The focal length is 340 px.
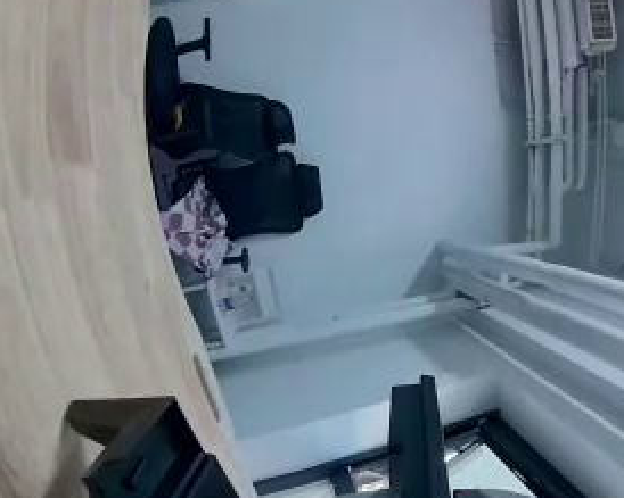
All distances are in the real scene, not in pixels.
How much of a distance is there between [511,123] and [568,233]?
1013mm

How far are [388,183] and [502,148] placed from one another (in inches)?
39.70

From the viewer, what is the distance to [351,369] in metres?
1.894

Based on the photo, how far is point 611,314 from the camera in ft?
3.580

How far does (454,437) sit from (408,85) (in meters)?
2.321

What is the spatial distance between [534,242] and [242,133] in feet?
6.617

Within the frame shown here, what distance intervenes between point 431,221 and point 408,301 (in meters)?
0.677

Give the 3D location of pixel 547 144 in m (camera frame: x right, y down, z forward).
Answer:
(1.603, -0.840, 2.095)

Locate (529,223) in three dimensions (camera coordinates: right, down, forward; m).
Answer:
(1.611, -0.256, 2.293)

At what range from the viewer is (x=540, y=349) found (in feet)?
4.627

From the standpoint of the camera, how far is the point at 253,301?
2381 millimetres

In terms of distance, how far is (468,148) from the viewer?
8.075 ft

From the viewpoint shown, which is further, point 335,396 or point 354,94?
point 354,94

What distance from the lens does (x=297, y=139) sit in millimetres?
2347

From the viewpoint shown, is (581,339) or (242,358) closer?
(581,339)

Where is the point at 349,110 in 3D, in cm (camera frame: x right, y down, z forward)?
(21.6, -94.0, 235.2)

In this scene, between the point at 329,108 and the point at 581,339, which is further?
the point at 329,108

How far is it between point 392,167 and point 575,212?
1425 millimetres

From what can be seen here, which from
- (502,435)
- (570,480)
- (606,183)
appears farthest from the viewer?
(606,183)

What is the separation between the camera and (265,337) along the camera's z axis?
209.2 centimetres

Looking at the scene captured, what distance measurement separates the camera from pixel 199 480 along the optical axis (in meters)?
0.188

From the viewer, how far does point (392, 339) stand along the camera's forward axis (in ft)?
7.220

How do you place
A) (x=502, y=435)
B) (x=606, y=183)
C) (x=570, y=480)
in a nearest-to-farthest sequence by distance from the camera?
(x=570, y=480), (x=502, y=435), (x=606, y=183)
